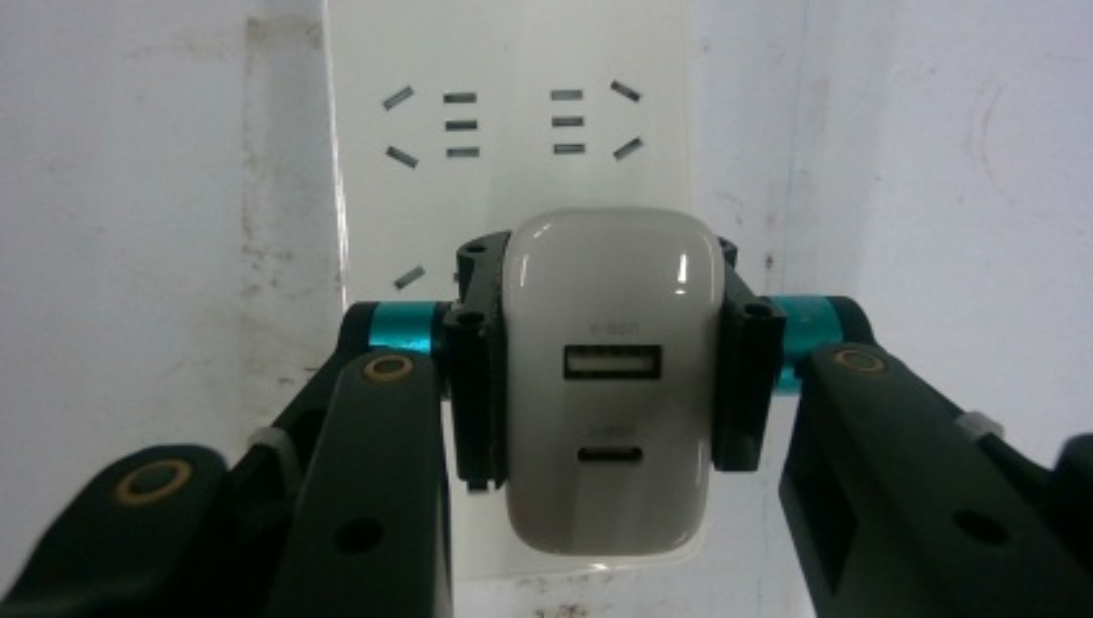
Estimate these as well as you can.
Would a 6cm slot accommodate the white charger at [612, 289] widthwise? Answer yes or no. Yes.
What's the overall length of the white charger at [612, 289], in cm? Roughly 6.0cm.
